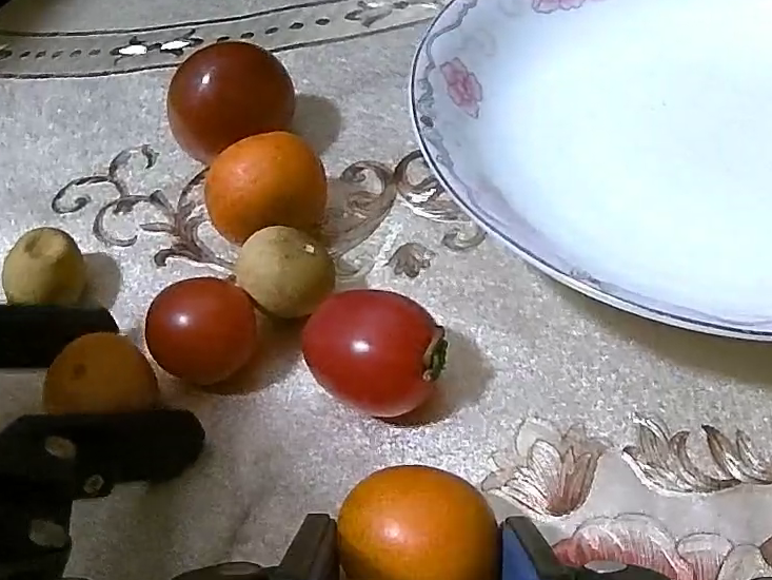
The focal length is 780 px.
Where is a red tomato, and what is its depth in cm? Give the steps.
Location: (374, 347)
Edges: (346, 403), (400, 295)
Size in pixels = √((400 − 346)² + (403 − 295)²) = 121 px
True size ≈ 2.8 cm
Distance from the camera = focal length × true size / size in pixels = 780 × 2.8 / 121 = 18.0 cm
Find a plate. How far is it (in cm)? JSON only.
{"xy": [725, 133], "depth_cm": 22.0}
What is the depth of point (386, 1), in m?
0.292
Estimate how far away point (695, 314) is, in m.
0.160
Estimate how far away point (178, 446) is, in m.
0.179
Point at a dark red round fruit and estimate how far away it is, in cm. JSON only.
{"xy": [228, 95], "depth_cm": 22.1}
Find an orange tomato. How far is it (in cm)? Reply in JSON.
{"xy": [415, 533], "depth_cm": 13.0}
